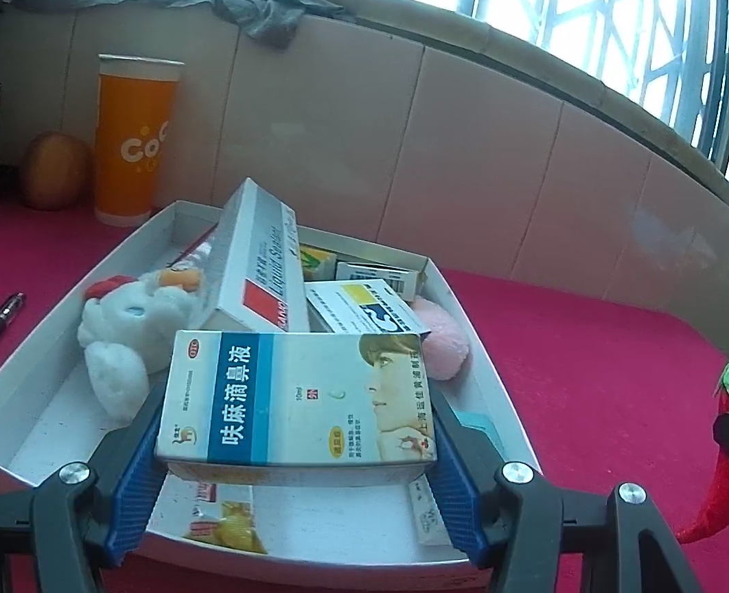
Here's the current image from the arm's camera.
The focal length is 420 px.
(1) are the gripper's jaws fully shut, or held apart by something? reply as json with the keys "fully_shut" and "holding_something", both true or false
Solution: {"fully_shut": false, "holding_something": true}
(2) which is nearer, pixel [464, 181] or pixel [611, 253]
Solution: pixel [464, 181]
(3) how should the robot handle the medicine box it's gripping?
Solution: hold it gently by the ends, don't crush it
(4) Which of these two is further from the camera: pixel [233, 561], pixel [577, 418]?
Solution: pixel [577, 418]
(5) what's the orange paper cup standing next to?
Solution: a brown, egg-shaped object
(6) What's the depth to the tray at [13, 396] in cm?
Solution: roughly 13.2 cm
(7) Would you say pixel [256, 176] is behind the long box at [255, 258], depth-wise, from the camera's view? Write 1 for yes and 0 for no.
Solution: 1
